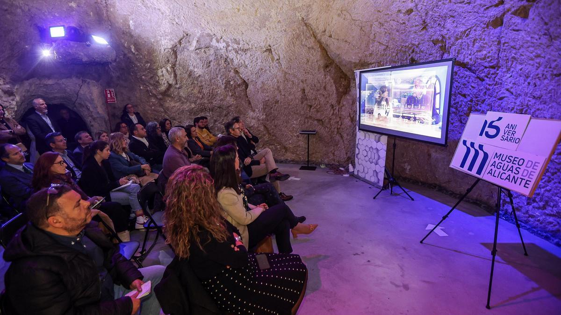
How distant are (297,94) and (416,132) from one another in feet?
10.2

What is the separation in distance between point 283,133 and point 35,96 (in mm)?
5737

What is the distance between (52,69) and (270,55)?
16.4 feet

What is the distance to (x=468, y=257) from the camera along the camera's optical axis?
313 centimetres

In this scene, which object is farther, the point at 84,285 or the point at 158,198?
the point at 158,198

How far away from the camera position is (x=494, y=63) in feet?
12.6

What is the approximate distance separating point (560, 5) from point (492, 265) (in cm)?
279

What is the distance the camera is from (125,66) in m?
7.66

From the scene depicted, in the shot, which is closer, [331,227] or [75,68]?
[331,227]

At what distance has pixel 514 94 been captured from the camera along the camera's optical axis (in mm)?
3697

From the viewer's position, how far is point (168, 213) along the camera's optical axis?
73.2 inches

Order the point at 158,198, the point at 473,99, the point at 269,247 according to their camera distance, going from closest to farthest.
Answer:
the point at 269,247
the point at 158,198
the point at 473,99

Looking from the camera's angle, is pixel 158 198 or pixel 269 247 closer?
pixel 269 247

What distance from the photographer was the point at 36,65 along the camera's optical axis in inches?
254

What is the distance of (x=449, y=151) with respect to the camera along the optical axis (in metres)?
4.69

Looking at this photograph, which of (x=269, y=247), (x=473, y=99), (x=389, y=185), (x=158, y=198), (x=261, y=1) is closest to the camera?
(x=269, y=247)

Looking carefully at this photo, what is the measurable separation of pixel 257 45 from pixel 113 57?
12.4ft

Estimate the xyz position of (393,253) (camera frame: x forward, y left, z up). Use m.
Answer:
(3.25, -1.24, -1.05)

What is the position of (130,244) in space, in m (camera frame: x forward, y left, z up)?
(2.65, 1.34, -0.78)

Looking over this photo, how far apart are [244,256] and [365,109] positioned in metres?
4.17

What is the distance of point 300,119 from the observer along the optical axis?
23.0ft

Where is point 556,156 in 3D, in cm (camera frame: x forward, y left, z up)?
(331, -308, 1)

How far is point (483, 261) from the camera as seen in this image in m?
3.06
